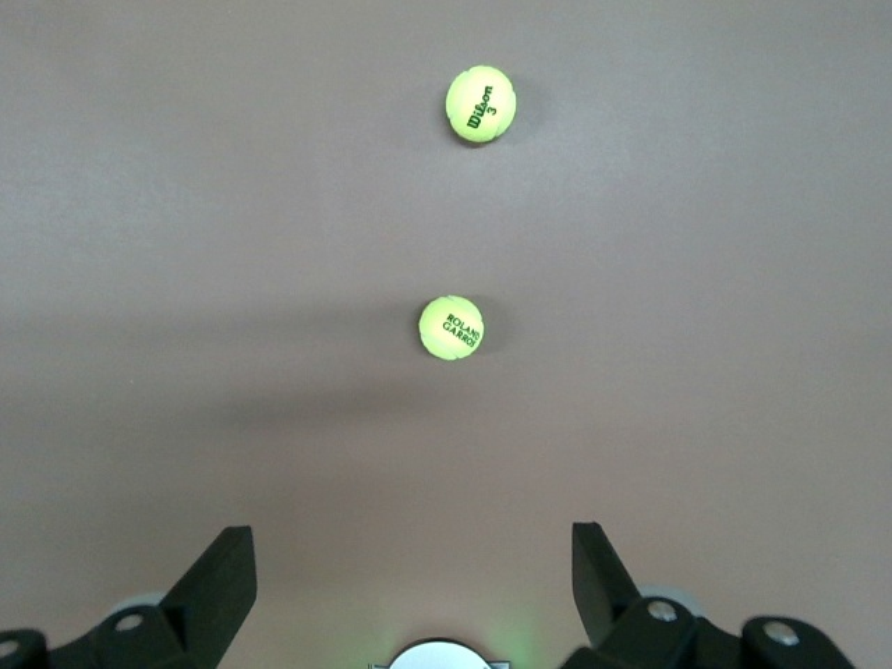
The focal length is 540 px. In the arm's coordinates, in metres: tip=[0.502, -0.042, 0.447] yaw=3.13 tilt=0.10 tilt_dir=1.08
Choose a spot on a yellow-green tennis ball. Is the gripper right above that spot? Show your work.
Yellow-green tennis ball: pixel (450, 326)
Going straight down, the gripper lands at: (452, 315)
Gap right in the image ~ -0.002 m
Gap up in the image ~ -0.012 m
Image right, in the arm's axes = (cos(yaw), sin(yaw)) = (cos(3.13), sin(3.13)) = (-1.000, 0.012)
Image up, in the arm's axes = (-sin(yaw), cos(yaw)) = (-0.012, -1.000)
Move = gap right * image right + gap up * image up = -0.002 * (-1.000, 0.012) + (-0.012) * (-0.012, -1.000) = (0.002, 0.012) m
Goal = tip + move = (0.502, -0.042) + (0.002, 0.012) = (0.504, -0.030) m
Length of the move = sqrt(0.002**2 + 0.012**2) = 0.012 m
Lined up (within 0.02 m)? 0.012 < 0.02, so yes
